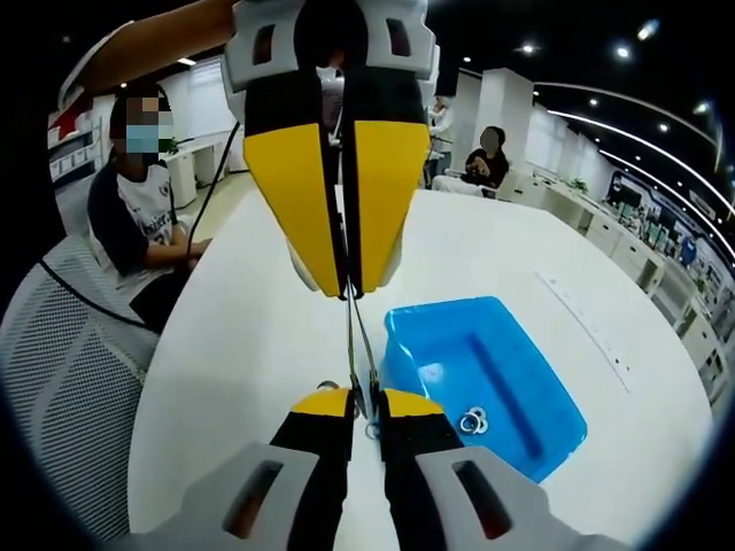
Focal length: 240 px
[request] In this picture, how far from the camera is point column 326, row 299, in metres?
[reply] 0.274 metres
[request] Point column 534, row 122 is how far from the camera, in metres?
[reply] 3.288 metres
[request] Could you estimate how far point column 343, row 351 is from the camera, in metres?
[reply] 0.218 metres
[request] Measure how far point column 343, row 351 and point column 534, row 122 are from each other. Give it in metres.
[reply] 5.629 metres
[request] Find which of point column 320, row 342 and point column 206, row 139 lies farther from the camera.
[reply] point column 206, row 139
